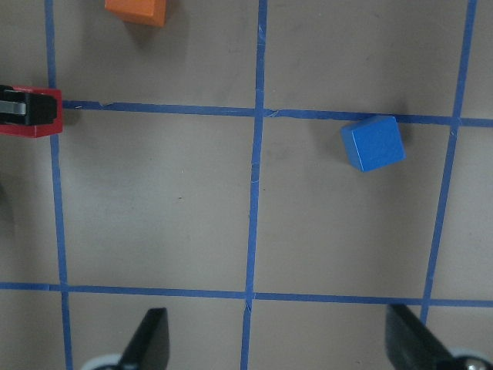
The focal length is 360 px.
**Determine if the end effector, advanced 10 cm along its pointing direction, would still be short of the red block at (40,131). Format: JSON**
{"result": true}

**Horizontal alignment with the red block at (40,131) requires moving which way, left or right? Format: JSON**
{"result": "left"}

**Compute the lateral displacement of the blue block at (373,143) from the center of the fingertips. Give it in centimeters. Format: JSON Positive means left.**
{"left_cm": -12.3}

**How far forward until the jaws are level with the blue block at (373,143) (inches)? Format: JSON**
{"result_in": 9.3}

